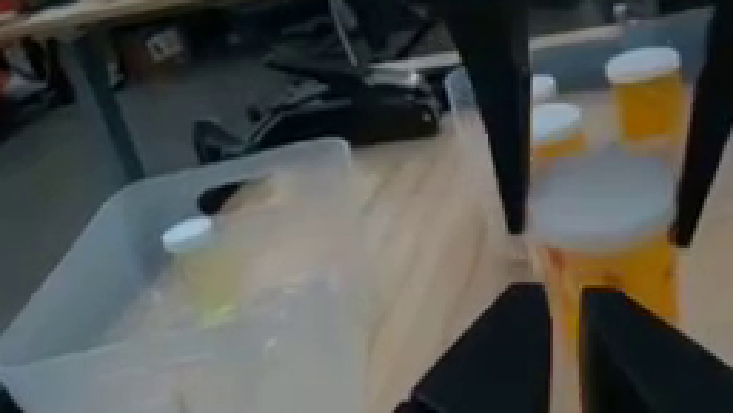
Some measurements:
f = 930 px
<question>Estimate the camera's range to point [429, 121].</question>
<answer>~75.1 cm.</answer>
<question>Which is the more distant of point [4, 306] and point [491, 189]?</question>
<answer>Point [4, 306].</answer>
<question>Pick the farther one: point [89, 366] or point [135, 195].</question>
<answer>Point [135, 195].</answer>
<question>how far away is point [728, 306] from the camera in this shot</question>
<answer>~42.5 cm.</answer>
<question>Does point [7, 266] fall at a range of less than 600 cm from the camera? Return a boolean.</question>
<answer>True</answer>
